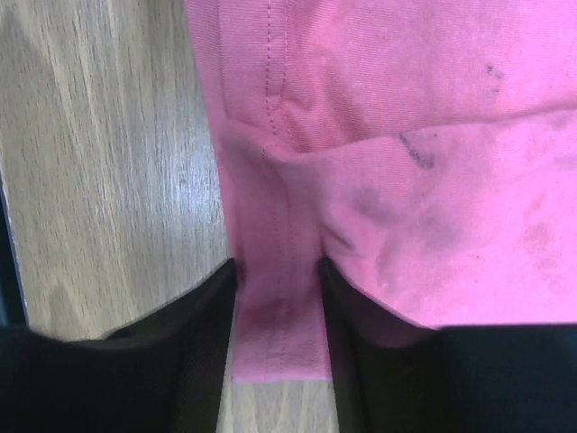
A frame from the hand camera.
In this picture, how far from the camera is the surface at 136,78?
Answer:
5 inches
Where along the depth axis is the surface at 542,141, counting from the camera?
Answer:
5 inches
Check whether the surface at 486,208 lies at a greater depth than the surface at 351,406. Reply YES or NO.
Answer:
YES
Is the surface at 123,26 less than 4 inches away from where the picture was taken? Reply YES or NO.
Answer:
NO
